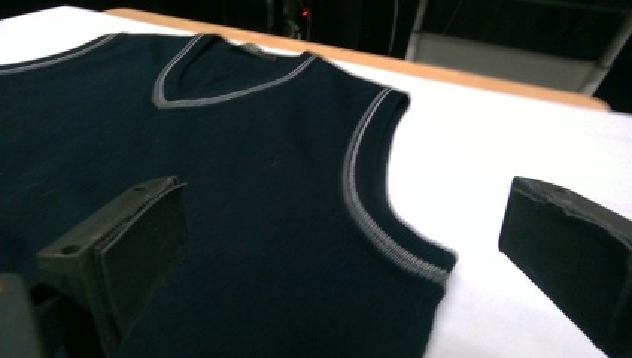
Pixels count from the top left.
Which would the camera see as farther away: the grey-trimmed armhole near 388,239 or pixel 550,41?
pixel 550,41
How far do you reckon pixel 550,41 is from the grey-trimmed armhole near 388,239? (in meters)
1.606
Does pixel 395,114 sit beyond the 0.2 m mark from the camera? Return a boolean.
true
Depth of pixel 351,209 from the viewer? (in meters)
0.192
